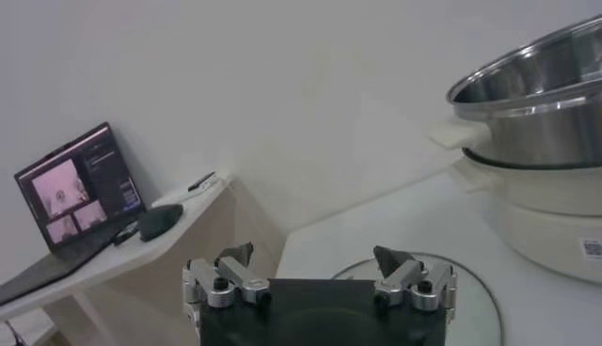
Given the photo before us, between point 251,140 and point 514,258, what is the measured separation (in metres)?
0.559

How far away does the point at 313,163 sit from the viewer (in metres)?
0.741

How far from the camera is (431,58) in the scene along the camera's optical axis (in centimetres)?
63.2

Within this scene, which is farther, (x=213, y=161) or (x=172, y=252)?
(x=172, y=252)

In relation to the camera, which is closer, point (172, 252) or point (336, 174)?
point (336, 174)

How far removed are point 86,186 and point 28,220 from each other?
27.8 cm

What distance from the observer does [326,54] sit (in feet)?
2.155

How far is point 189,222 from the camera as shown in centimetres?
55.2

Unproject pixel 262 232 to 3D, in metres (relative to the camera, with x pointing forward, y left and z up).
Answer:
(0.821, 0.105, -0.154)

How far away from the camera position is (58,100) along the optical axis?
77.6 centimetres

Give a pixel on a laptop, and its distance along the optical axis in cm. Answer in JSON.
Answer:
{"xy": [76, 183], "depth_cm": 81.8}

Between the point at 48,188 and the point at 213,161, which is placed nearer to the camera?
the point at 213,161

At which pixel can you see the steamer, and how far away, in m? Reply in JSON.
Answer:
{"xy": [536, 122], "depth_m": 0.280}

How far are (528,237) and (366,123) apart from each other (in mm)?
402

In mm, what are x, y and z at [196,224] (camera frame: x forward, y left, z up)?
(839, 288, -135)

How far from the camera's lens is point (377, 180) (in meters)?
0.735

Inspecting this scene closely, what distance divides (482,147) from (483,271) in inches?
6.98

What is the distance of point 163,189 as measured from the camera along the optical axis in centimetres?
81.7

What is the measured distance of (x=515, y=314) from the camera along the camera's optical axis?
1.109 ft
